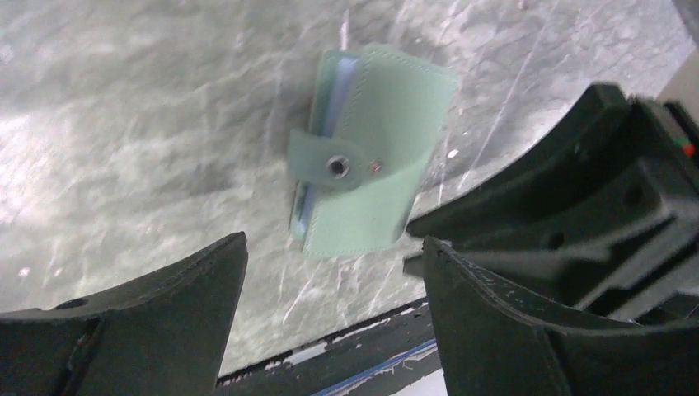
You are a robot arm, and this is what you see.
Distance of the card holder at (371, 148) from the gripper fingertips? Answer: Close to 1.9 inches.
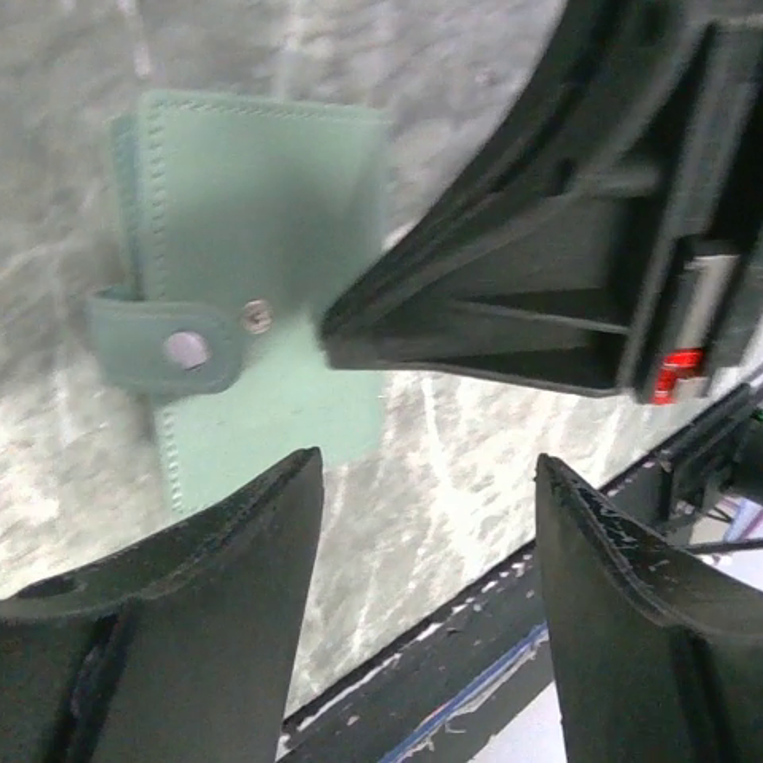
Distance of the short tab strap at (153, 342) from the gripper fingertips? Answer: Close to 2.6 inches.
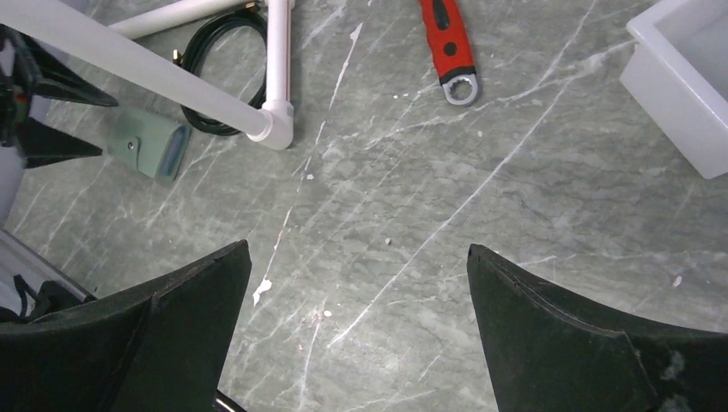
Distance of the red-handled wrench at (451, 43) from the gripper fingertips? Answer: Close to 10.7 inches.
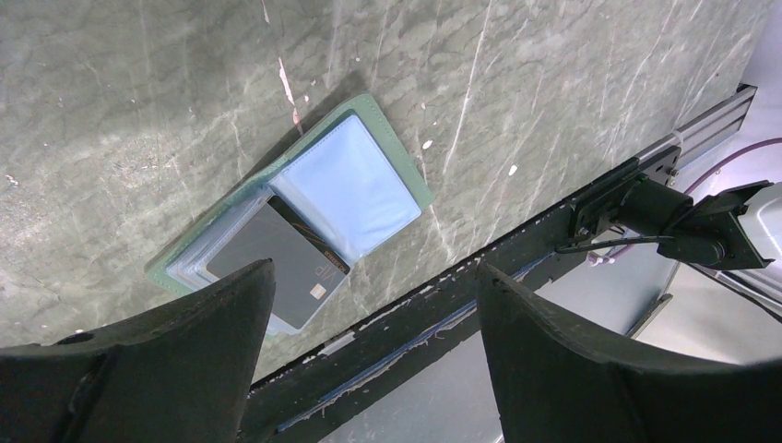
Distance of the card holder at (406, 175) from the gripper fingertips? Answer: Close to 4.9 inches.
